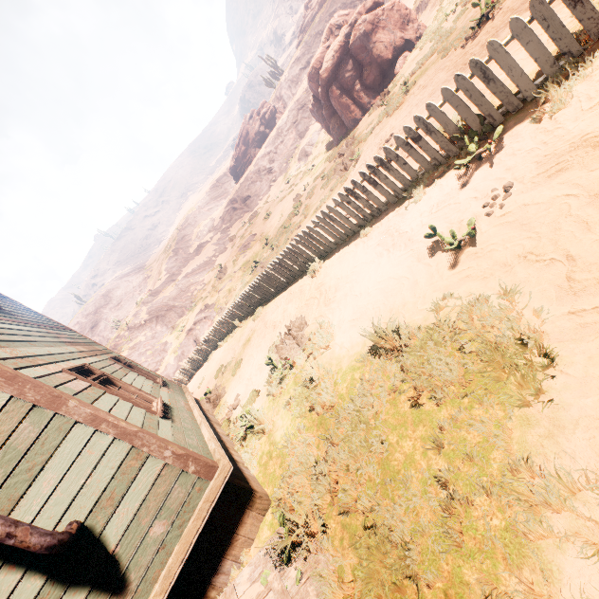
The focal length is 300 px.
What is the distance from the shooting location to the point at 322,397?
432 centimetres

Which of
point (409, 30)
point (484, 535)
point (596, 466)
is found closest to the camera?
point (596, 466)

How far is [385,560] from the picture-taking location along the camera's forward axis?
2.28 meters

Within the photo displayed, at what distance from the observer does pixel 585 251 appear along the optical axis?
248 centimetres

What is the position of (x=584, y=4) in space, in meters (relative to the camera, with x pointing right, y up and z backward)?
(3.22, 3.34, -3.43)

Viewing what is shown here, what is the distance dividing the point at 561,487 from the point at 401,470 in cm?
122

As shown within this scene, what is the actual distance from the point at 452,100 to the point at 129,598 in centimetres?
765

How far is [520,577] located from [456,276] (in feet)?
8.92

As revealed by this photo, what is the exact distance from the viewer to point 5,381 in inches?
120

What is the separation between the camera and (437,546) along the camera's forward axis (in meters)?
2.13

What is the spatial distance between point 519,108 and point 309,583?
642 cm

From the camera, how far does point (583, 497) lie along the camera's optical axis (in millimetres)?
1690

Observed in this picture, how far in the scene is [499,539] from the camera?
1790 millimetres

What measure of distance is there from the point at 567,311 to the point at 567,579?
1.68 m

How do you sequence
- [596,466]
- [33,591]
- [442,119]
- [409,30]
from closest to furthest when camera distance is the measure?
[596,466] < [33,591] < [442,119] < [409,30]

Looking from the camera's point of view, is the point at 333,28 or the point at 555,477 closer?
the point at 555,477

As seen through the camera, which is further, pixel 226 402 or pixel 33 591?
pixel 226 402

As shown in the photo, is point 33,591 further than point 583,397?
Yes

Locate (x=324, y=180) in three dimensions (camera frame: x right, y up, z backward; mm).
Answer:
(1501, 7167, -18229)

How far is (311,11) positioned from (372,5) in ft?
137

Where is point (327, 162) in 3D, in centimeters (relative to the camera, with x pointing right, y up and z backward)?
(205, 1012, -2236)

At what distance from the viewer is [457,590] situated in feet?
6.29

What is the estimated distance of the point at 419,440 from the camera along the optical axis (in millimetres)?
2776
